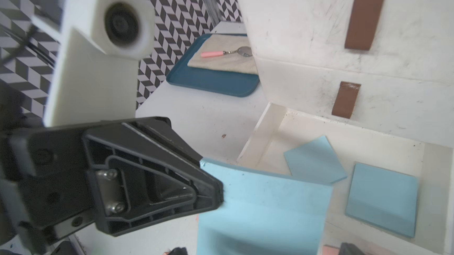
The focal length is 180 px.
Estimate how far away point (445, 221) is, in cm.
17.2
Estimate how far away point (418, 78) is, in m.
0.146
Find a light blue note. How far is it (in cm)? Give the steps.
Position in the image: (260, 235)
Opposite edges: (199, 216), (318, 244)
Apparent size = √((318 - 199)² + (244 - 216)²) = 122 px
Actual size ≈ 7.6 cm
Distance = focal length × actual size / apparent size = 180 × 7.6 / 122 = 11.2 cm
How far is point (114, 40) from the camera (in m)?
0.107
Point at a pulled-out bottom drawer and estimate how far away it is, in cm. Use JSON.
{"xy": [286, 128], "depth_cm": 33.9}
